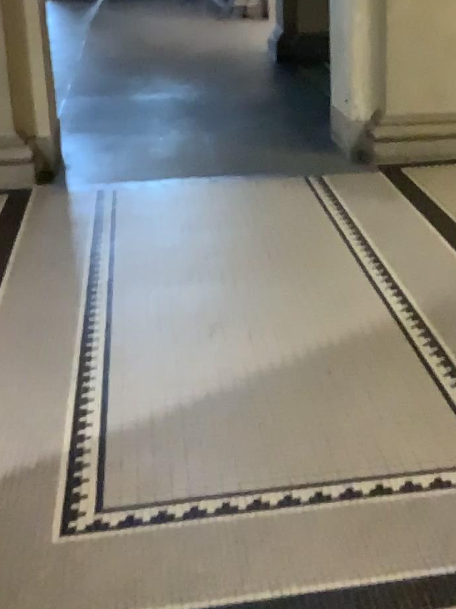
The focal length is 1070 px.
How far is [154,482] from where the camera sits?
292cm

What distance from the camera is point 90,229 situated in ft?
16.5

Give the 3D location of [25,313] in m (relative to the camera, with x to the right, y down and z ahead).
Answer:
(-0.75, 0.03, 4.10)

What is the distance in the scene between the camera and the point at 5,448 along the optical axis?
3.15 m

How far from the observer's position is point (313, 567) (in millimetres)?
2538

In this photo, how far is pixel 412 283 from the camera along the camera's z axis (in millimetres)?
4175

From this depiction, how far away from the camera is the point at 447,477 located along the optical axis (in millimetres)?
2846

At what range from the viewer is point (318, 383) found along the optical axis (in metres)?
3.41

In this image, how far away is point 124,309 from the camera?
409 centimetres

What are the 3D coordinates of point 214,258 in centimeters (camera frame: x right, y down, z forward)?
(-6, -19, 454)

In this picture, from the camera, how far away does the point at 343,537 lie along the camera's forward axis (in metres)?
2.64

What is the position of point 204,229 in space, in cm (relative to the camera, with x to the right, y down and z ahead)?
(-11, -34, 491)
